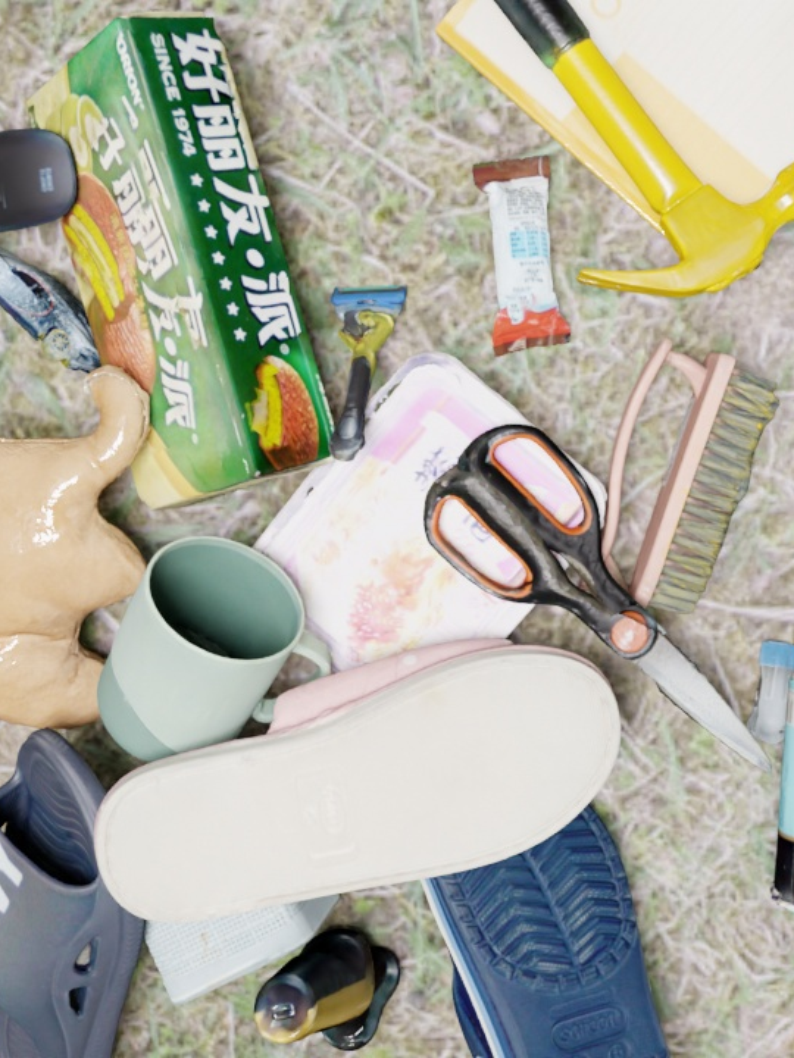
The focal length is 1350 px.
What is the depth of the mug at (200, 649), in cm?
71.1
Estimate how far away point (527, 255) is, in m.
0.72
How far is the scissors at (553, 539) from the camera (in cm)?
68.8
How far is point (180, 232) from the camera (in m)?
0.69
